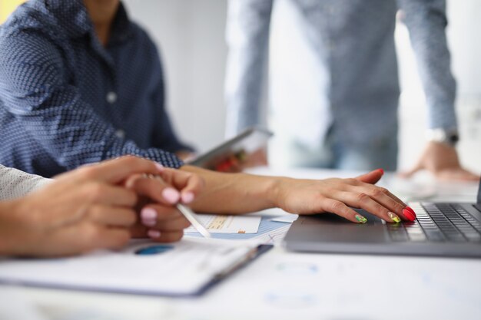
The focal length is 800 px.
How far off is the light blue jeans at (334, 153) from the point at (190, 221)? The estimated distance from the light blue jeans at (334, 153) to the point at (190, 221) is 0.94 m.
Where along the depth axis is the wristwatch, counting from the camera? The range from the camera to the wristwatch is 1.71 m.
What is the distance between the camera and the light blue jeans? The range from the camera to the light blue jeans is 1.91 m.
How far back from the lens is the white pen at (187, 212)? From the lens, the white pen at (187, 212) is about 1.01 m away.
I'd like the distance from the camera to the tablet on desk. Looking through the camera, the tablet on desk is about 1.52 m away.
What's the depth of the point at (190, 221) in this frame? The point at (190, 221) lies at roughly 1.02 m from the camera.
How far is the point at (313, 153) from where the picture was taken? The point at (313, 153) appears at a camera distance of 1.91 m.
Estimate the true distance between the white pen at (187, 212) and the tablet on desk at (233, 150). The real-world distance between the white pen at (187, 212) and the tablet on desk at (233, 150) is approximately 0.52 m.
